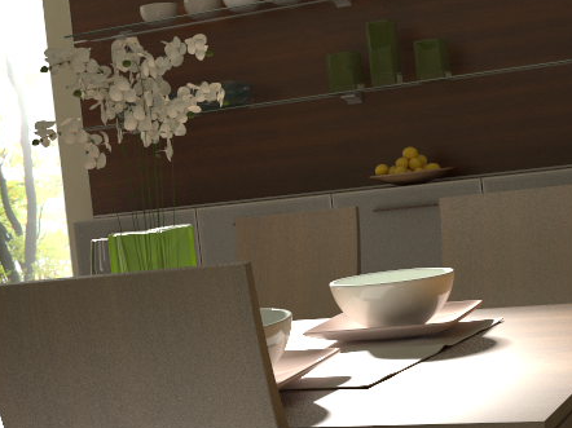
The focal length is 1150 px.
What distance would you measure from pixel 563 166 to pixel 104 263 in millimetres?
2526

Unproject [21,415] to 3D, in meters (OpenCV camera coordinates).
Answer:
(-0.31, 0.24, 1.39)

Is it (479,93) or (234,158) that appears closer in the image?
(479,93)

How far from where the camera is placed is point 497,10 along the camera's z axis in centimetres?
447

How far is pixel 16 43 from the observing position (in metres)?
5.75

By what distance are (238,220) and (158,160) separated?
86.6 inches

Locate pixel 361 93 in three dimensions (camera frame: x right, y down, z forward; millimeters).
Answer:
(309, -491, 4659)

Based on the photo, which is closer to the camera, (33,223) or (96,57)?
(96,57)

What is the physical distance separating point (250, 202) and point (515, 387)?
3.20m

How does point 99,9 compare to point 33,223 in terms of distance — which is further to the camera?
point 33,223

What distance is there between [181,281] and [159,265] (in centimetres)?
76

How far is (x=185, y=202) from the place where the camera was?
519cm

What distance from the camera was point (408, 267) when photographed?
4361 mm

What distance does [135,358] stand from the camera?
1.31m

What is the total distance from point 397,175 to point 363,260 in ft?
1.20

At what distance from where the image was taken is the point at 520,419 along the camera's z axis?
4.37 ft

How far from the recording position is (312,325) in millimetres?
2455

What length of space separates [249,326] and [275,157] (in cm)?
375

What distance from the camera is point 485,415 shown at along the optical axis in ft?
4.52

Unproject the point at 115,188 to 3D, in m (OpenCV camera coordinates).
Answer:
(-0.77, -0.12, 5.35)

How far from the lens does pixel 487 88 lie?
4.52m

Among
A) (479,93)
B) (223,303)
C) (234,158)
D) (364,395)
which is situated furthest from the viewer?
(234,158)

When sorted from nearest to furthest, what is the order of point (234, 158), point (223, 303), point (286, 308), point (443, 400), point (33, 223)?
point (223, 303), point (443, 400), point (286, 308), point (234, 158), point (33, 223)
